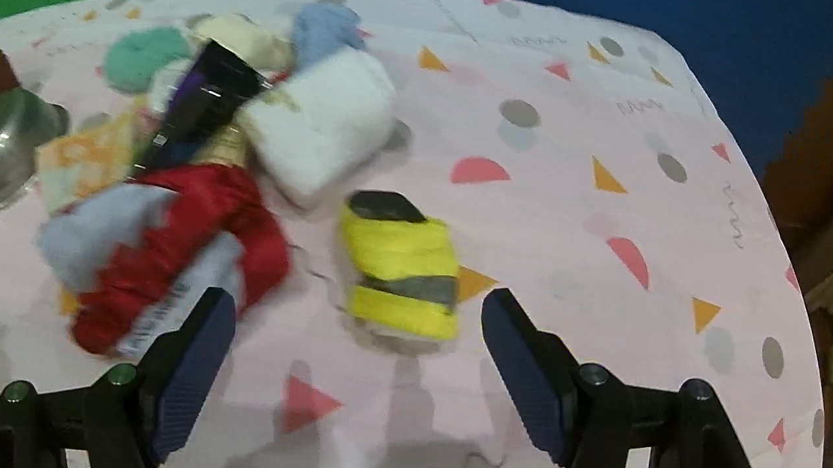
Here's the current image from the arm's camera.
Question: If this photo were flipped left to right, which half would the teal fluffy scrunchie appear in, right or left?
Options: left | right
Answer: right

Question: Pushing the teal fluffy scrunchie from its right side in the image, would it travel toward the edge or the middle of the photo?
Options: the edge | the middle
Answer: the edge

